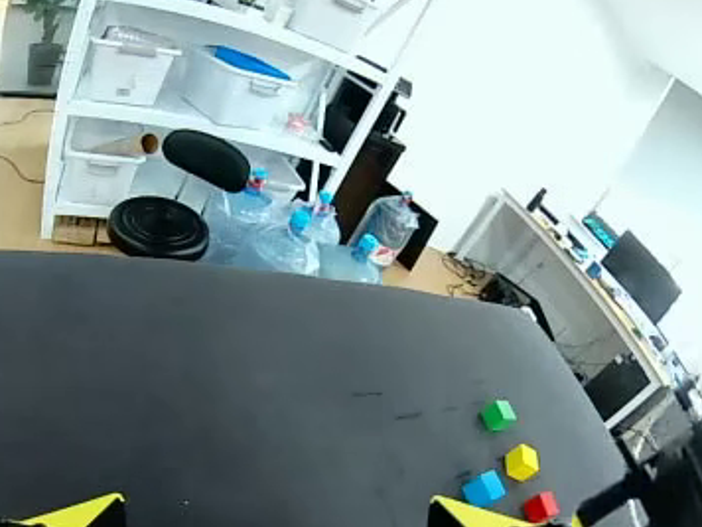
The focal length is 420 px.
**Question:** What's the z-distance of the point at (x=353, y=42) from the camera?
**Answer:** 1.38 m

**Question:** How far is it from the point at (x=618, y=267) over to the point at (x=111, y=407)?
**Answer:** 3.10 m

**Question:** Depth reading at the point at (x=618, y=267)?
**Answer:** 2.53 m

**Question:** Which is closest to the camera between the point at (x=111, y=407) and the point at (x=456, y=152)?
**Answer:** the point at (x=111, y=407)

